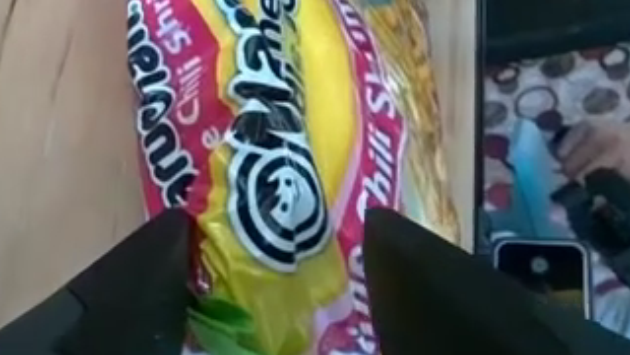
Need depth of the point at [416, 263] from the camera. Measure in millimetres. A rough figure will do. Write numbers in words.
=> Eighty-eight millimetres
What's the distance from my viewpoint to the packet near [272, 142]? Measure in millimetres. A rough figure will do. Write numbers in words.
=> One hundred thirteen millimetres
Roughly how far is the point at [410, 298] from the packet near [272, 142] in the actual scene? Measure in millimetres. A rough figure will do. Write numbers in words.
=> Thirty-eight millimetres
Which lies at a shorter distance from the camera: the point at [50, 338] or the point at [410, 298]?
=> The point at [50, 338]
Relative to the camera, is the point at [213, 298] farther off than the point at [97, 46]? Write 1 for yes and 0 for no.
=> 0
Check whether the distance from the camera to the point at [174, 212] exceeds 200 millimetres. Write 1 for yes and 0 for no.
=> 0
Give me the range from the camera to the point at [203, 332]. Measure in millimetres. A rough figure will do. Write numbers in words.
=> One hundred five millimetres
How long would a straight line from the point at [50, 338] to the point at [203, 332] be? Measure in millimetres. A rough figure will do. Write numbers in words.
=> Forty-six millimetres
